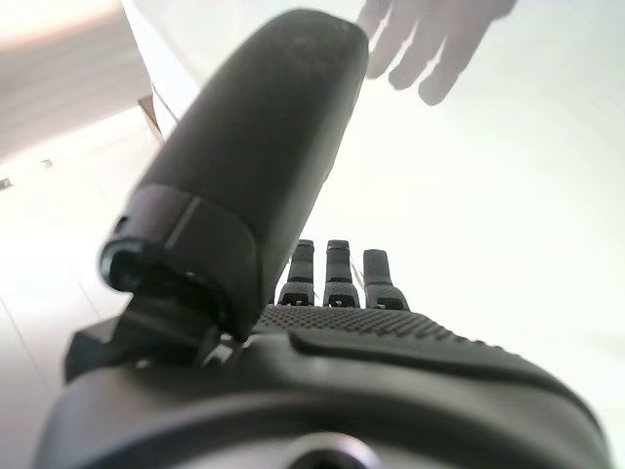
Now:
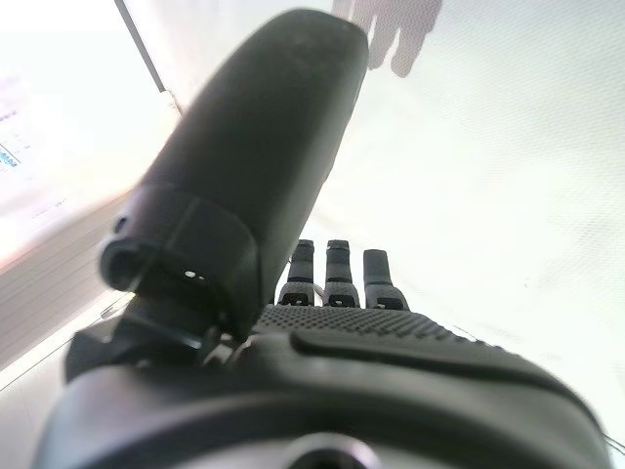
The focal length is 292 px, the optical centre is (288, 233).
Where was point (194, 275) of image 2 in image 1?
on the gripper
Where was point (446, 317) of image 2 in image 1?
[323, 223]
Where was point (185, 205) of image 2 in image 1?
on the gripper
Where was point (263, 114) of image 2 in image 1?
on the gripper
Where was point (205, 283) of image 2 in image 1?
on the gripper
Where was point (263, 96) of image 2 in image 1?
on the gripper
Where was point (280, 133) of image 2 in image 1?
on the gripper
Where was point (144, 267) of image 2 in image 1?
on the gripper
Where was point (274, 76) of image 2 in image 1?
on the gripper
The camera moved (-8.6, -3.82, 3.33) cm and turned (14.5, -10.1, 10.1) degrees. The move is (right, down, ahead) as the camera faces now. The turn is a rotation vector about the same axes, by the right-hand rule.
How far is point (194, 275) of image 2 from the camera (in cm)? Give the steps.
Match in image 1: it moves with the camera, so can't triangulate
Estimated depth ≈ 4.8 cm
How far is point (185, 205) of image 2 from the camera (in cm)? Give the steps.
Match in image 1: it moves with the camera, so can't triangulate
Estimated depth ≈ 4.9 cm
